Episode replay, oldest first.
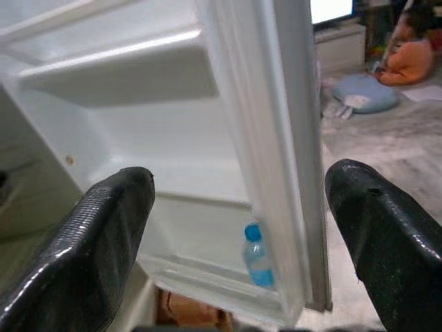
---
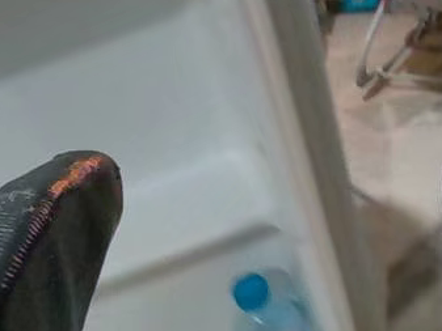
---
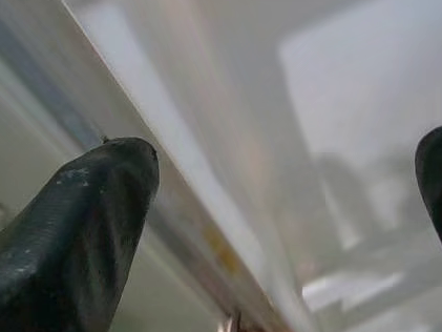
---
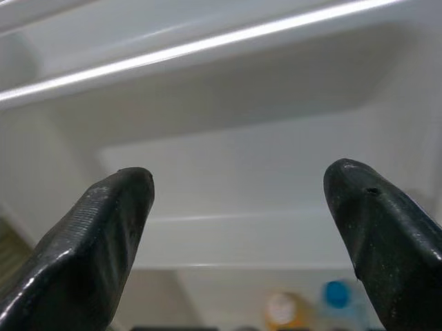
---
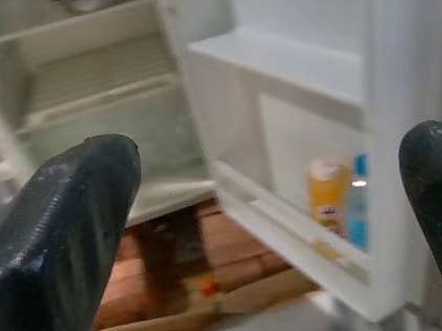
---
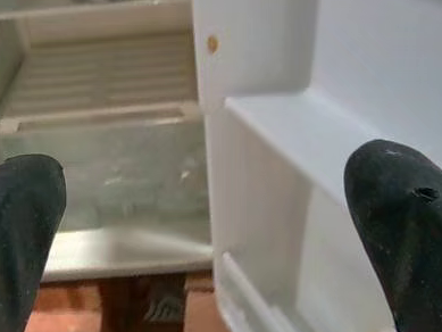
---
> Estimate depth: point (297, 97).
0.41 metres
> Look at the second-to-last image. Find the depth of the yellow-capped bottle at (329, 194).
0.58 metres
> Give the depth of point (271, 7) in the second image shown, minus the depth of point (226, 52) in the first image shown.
0.06 metres
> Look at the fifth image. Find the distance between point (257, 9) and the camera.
0.53 metres
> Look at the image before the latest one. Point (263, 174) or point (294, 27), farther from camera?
Point (263, 174)
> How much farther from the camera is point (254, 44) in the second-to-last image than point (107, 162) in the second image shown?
0.43 metres
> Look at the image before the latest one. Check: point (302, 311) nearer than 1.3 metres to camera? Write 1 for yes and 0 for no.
1
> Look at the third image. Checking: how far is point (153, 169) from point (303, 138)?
0.17 metres
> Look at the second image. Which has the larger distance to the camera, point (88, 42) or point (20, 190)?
Point (88, 42)
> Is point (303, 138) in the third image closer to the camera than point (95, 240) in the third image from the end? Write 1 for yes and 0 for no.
0
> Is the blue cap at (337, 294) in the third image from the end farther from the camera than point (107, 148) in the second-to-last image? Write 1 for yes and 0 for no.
1
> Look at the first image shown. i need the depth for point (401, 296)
0.06 metres
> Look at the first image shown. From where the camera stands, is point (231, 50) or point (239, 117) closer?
Point (231, 50)
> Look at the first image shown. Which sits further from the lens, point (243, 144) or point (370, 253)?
Point (243, 144)
